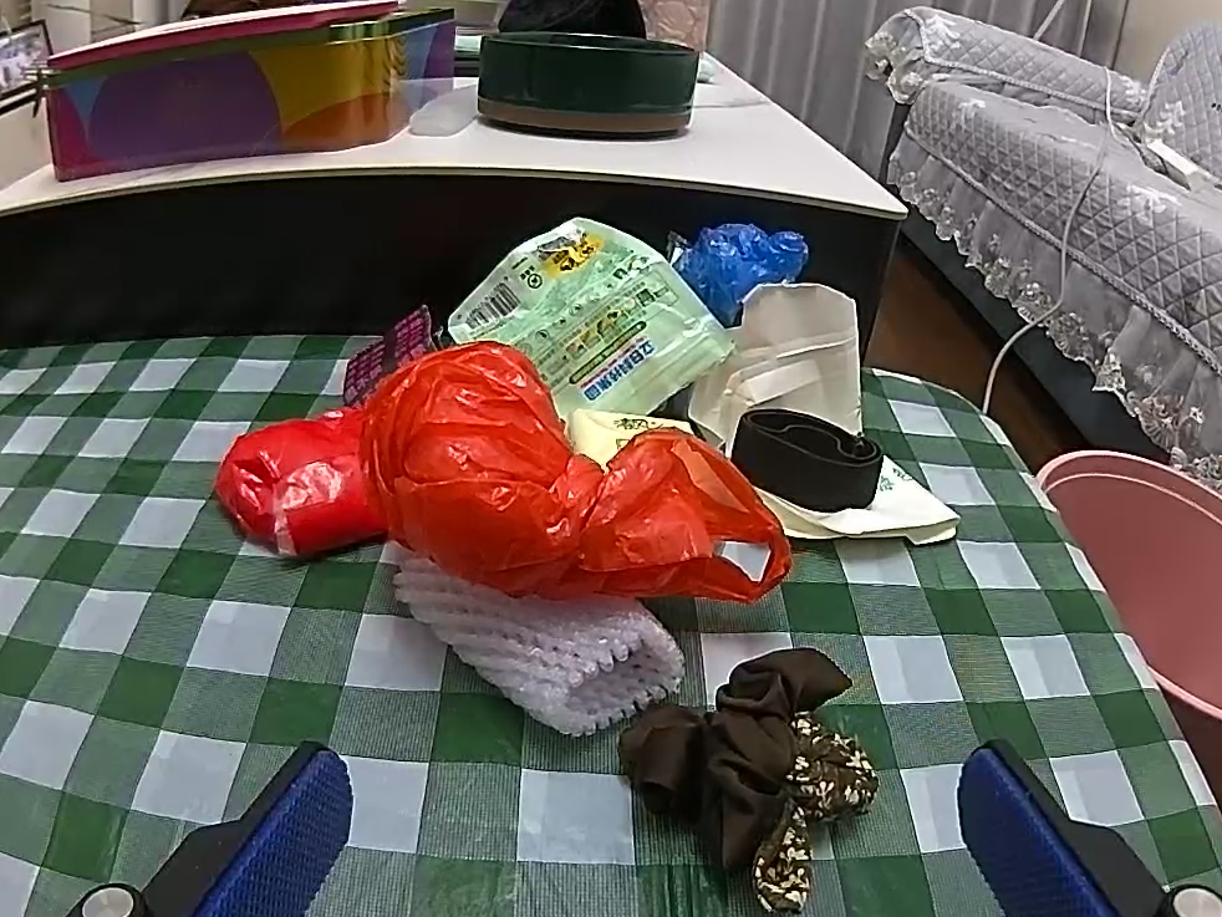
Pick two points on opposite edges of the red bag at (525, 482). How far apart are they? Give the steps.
True size ≈ 13.8 cm
Opposite edges: (365, 404), (758, 596)
Apparent size = √((758 − 365)² + (596 − 404)²) = 437 px
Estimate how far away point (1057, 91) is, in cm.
143.5
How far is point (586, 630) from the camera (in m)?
0.22
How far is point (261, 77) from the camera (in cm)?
32.7
